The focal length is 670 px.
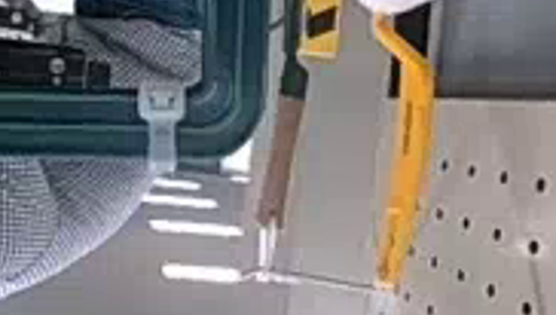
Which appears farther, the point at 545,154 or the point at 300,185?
the point at 300,185

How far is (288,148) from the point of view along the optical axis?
444mm

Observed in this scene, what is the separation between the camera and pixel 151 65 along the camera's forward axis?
105.1 cm

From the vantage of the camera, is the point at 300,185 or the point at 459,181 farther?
the point at 300,185

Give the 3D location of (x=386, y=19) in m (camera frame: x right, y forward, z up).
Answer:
(0.049, 0.312, 0.064)

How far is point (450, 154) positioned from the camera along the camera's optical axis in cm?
40.7

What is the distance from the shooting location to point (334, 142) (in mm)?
2310

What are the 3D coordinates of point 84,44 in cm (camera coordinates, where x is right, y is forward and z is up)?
(-31.9, 105.1, 18.6)

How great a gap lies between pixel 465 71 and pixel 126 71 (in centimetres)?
69.9

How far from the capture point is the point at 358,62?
7.104ft

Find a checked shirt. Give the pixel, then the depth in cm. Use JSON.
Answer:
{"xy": [4, 224], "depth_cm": 80.5}

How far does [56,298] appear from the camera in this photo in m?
3.714

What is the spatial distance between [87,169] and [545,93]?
712 millimetres

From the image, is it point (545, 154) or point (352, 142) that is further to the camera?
point (352, 142)

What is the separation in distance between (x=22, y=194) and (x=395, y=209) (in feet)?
2.135

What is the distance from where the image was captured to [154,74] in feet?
3.461

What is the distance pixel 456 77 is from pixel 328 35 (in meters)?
1.719

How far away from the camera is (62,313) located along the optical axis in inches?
144.26
